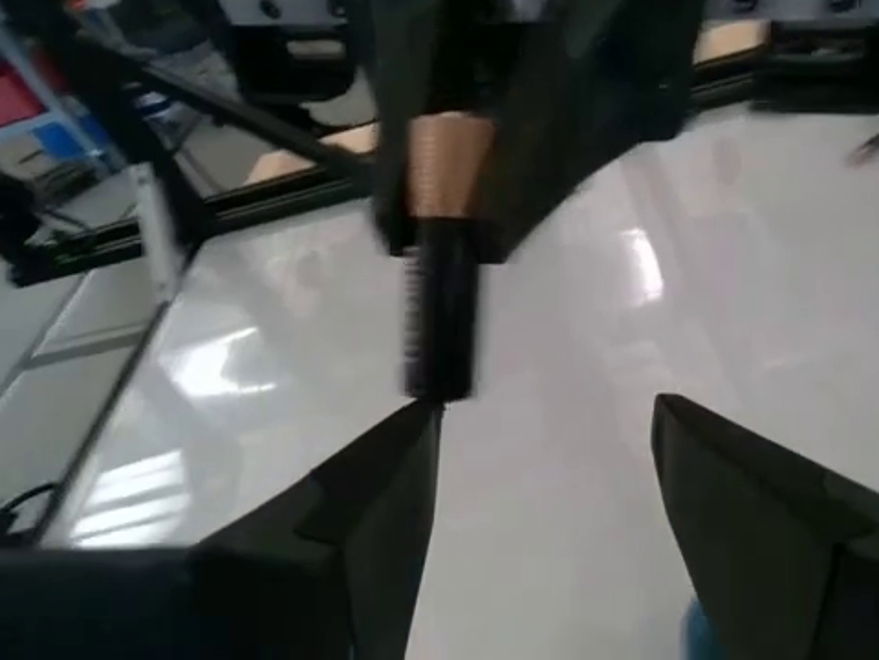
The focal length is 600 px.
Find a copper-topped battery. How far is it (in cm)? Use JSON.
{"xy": [449, 140], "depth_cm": 9.7}
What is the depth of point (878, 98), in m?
0.15
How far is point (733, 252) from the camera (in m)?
0.46
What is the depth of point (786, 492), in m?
0.07
